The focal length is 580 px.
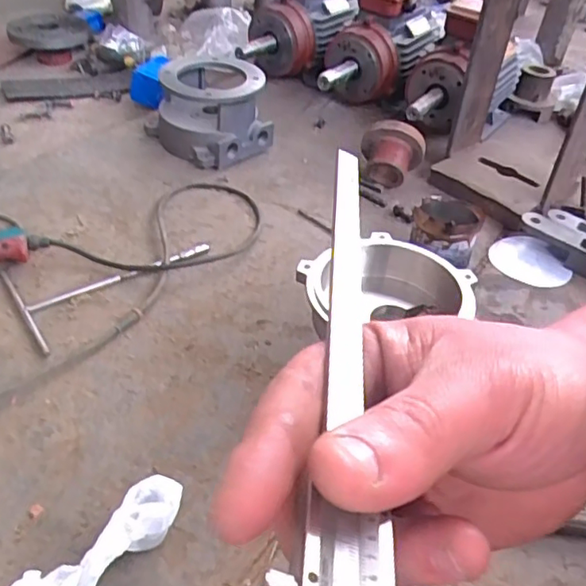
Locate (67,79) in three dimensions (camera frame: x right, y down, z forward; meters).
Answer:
(-0.532, -0.503, 1.369)

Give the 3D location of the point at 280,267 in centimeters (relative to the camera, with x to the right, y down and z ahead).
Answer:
(-1.9, -3.8, 89.2)

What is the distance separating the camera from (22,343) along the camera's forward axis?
740 millimetres

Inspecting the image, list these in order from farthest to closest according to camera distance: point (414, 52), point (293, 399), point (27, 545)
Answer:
point (414, 52) > point (27, 545) > point (293, 399)

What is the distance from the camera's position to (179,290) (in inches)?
33.02

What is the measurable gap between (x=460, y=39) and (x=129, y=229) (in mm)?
734

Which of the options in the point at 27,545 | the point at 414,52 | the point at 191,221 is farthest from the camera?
the point at 414,52

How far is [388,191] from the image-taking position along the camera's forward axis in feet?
3.453

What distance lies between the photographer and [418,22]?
50.80 inches

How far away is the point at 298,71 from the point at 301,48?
5.8cm

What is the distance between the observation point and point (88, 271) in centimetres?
84.8

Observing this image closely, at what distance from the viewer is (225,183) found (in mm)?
1049

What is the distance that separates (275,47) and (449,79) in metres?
0.403

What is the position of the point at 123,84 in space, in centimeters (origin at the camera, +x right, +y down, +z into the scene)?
(-40.0, -49.2, 137.2)

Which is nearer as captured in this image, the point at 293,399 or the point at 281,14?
the point at 293,399

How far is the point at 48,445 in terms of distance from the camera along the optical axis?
2.093 ft

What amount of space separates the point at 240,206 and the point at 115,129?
36.5 centimetres

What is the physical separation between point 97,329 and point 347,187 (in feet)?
1.872

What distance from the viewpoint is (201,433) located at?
2.140ft

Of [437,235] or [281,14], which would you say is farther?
[281,14]

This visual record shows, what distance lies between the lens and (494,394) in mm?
164

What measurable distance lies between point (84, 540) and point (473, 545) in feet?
1.639
